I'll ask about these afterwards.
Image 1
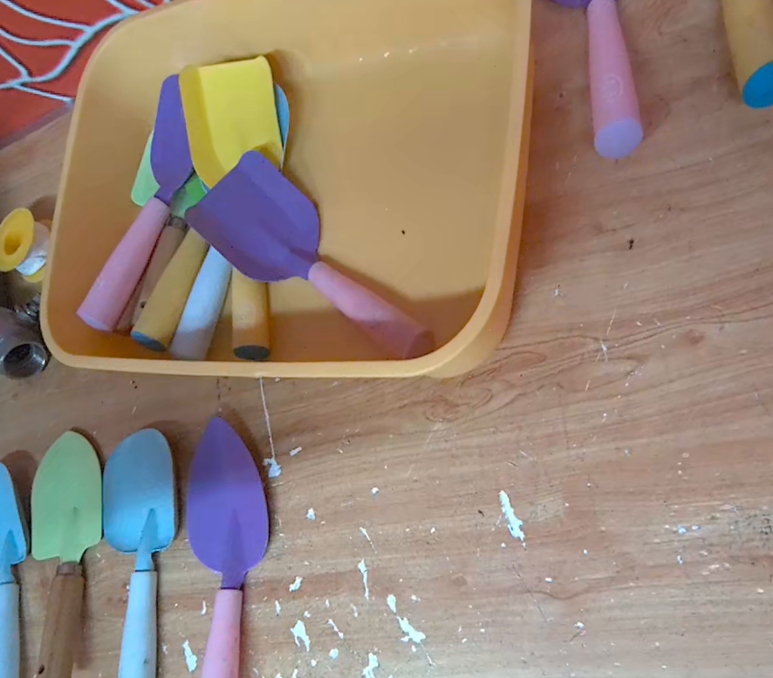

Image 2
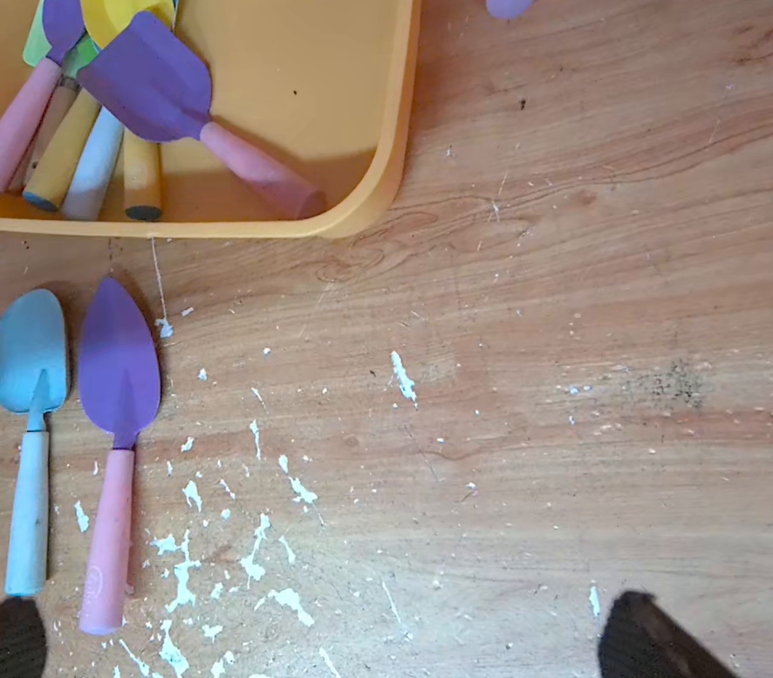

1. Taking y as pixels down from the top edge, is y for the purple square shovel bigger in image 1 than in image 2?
Yes.
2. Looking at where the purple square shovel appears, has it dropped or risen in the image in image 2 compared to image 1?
Risen.
